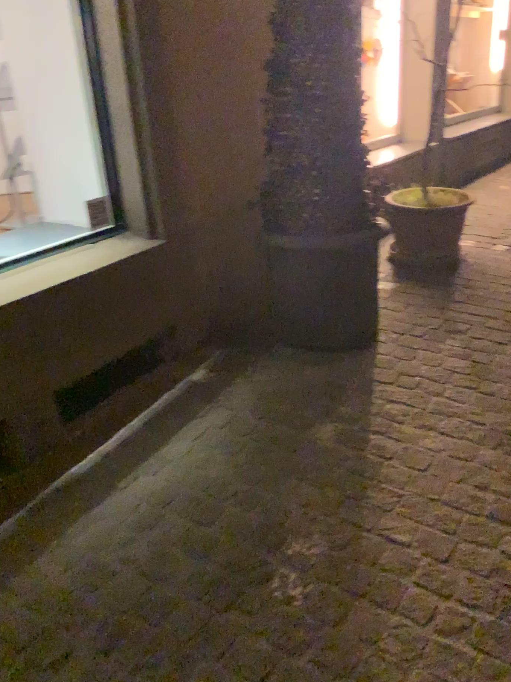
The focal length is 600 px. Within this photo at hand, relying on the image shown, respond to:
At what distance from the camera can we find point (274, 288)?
2.67 meters

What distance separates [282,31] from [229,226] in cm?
88

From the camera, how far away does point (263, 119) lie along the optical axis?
9.06 feet

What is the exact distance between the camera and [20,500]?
6.30 feet

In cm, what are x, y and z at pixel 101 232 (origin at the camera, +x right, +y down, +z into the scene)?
(-63, -45, 246)

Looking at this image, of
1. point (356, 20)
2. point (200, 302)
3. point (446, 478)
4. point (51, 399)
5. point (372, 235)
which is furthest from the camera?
point (200, 302)

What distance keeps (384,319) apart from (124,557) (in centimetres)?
168

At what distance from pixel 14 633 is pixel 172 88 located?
76.7 inches

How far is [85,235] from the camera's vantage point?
2447 mm

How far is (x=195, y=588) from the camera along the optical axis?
1.58m

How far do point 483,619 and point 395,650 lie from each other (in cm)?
24

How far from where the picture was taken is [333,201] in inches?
96.3

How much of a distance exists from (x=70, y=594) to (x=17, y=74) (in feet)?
7.60

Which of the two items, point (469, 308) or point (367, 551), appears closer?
point (367, 551)

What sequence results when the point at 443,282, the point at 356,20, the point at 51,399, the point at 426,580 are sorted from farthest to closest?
1. the point at 443,282
2. the point at 356,20
3. the point at 51,399
4. the point at 426,580

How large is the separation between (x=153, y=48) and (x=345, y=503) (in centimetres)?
177

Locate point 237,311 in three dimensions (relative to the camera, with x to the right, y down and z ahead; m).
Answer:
(-0.09, -0.15, 2.97)

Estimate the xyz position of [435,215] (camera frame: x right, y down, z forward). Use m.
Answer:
(1.04, -0.72, 3.45)

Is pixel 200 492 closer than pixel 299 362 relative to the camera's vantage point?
Yes

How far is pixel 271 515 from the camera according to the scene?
1.80 meters

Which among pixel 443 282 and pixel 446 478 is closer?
pixel 446 478

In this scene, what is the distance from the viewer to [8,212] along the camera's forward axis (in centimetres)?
342

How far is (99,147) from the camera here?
7.68 feet
